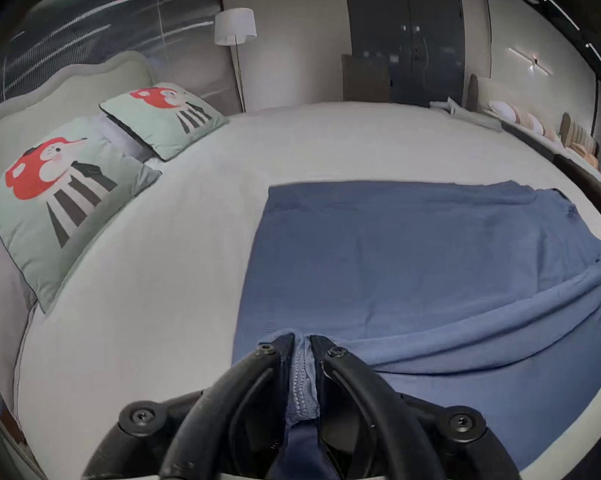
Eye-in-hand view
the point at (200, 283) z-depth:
7.1 inches
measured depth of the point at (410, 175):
10.8 inches
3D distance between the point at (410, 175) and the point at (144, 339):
15.1 inches
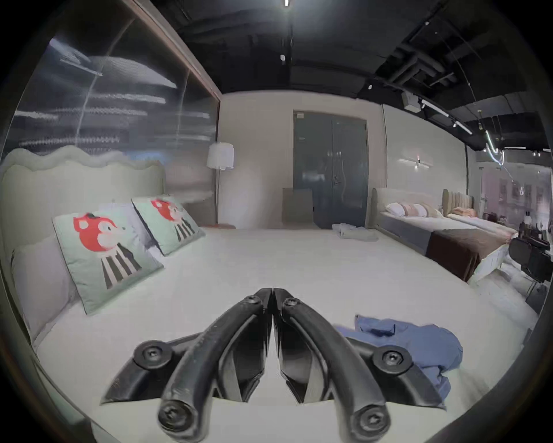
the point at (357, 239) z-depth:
41.9 inches
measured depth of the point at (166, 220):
32.6 inches
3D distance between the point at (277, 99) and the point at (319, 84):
32.4 inches
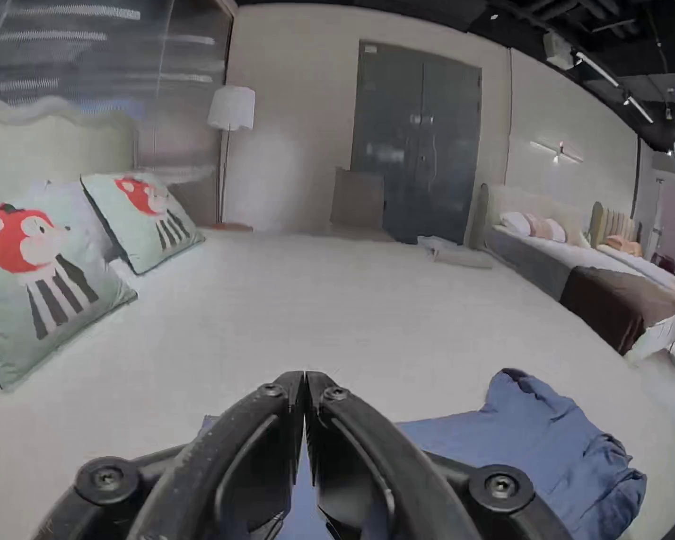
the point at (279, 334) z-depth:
20.9 inches
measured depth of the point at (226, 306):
23.6 inches
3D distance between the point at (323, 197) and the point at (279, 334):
93.0 inches
